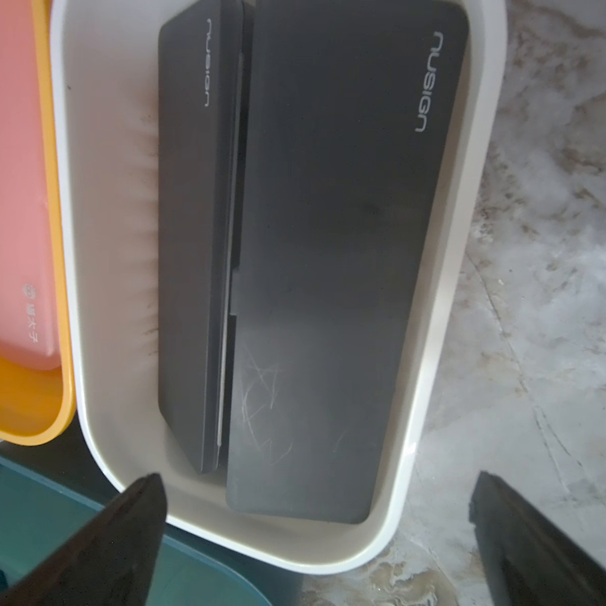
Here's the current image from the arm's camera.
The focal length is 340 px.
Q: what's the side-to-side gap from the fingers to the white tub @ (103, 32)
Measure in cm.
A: 9.1 to the left
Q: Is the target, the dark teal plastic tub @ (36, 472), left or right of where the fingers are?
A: left
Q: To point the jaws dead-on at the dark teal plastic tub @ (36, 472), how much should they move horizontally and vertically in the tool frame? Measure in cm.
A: 16.4 to the left / 8.0 down
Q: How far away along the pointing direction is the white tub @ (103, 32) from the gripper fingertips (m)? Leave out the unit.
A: 0.107
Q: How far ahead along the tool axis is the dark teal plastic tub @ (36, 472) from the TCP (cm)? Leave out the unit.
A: 6.9
